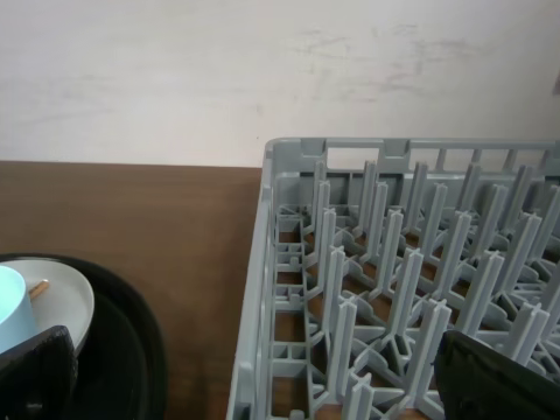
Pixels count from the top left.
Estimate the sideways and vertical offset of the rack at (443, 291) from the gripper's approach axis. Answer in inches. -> Right: 6.6 inches and down: 5.2 inches
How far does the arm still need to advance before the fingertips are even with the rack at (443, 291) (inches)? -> 7.9 inches
